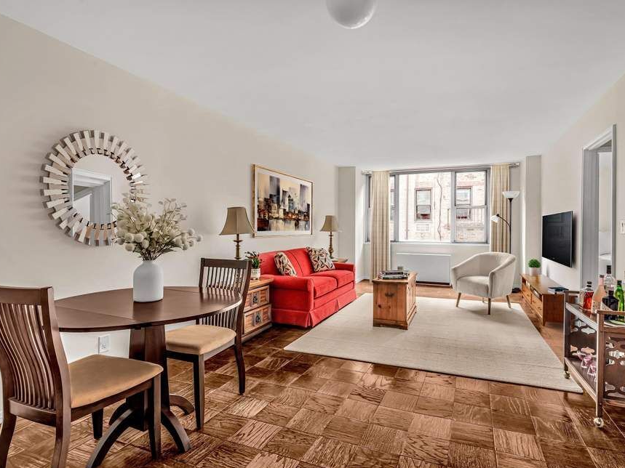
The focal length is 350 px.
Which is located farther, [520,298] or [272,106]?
[520,298]

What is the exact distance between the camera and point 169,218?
2119mm

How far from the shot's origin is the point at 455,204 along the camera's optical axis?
7138 mm

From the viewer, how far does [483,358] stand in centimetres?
309

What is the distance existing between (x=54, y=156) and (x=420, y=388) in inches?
119

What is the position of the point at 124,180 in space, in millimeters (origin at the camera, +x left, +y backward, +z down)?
(1519, -2956, -435)

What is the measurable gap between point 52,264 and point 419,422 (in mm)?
2612

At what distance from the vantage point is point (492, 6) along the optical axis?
1903 mm

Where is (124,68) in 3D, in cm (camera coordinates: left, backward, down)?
(150, -293, -134)

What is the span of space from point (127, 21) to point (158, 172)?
130 centimetres

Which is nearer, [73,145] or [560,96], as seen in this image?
[73,145]

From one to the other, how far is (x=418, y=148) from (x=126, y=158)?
4.09 meters

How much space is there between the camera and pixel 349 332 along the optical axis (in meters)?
3.93

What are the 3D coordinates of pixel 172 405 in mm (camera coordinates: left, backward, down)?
(862, -2247, 1061)

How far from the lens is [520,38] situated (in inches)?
86.9

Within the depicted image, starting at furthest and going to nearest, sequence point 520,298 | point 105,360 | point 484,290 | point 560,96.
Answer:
point 520,298, point 484,290, point 560,96, point 105,360

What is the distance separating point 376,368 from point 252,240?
2356mm

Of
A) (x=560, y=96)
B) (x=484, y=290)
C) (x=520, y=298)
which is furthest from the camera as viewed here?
(x=520, y=298)

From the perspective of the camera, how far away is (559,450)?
1787 millimetres

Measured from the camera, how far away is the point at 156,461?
1848 millimetres

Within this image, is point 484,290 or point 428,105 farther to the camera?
point 484,290

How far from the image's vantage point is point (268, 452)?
1.89 meters

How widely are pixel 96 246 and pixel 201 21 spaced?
1.78 metres
